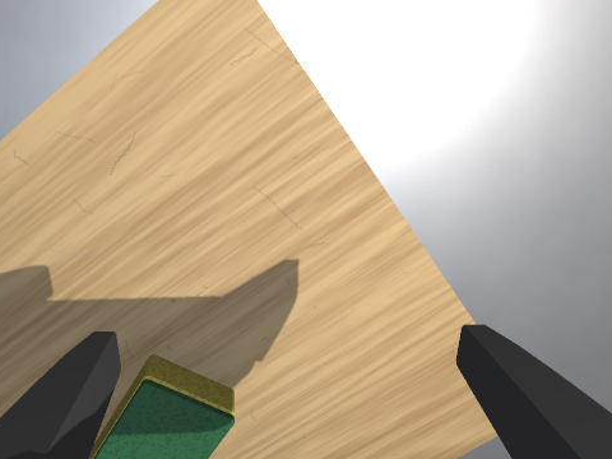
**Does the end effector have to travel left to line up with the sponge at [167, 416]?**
yep

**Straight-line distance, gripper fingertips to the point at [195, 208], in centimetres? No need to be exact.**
13 centimetres

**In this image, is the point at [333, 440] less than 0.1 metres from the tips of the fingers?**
nope

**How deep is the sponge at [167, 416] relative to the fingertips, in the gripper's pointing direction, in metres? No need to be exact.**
0.10 metres

